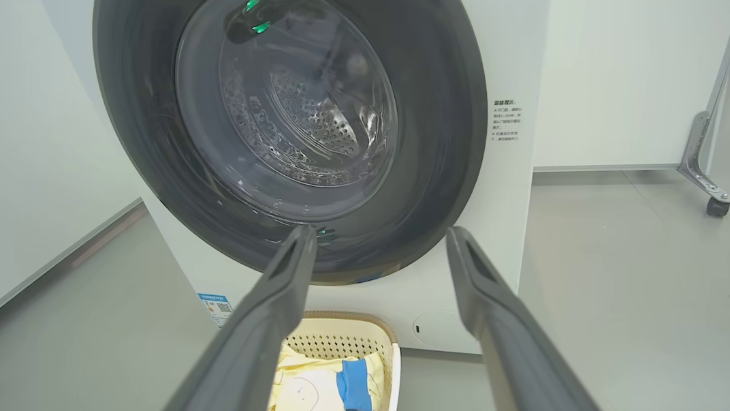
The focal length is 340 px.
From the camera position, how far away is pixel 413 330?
546mm

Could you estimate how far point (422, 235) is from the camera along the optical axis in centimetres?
40.1

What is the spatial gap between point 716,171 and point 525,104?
3.520 feet

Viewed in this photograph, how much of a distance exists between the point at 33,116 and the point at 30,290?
0.501m

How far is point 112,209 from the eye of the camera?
922 millimetres

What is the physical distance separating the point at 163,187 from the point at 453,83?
392 mm

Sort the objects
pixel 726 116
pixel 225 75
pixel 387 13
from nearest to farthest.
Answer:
pixel 387 13
pixel 225 75
pixel 726 116

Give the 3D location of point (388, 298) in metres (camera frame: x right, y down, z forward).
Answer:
(0.035, 0.141, 0.514)

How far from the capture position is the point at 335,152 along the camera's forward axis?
16.79 inches

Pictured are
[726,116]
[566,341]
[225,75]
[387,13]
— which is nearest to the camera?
[387,13]

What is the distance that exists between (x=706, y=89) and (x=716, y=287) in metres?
0.501

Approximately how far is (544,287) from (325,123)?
1.850ft

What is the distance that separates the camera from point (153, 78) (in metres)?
0.383

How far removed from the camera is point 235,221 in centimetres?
47.9

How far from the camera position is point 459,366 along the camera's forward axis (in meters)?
0.563

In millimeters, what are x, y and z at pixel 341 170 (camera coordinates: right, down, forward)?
(-31, -46, 436)

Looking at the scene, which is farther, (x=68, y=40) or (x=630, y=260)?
(x=630, y=260)

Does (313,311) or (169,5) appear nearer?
(169,5)

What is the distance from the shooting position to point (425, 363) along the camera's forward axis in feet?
1.888

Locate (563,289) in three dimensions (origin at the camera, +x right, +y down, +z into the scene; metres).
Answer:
(0.399, 0.169, 0.674)

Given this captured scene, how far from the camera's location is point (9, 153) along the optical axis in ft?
2.276

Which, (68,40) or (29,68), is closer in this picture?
(68,40)

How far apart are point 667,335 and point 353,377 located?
53.8 centimetres
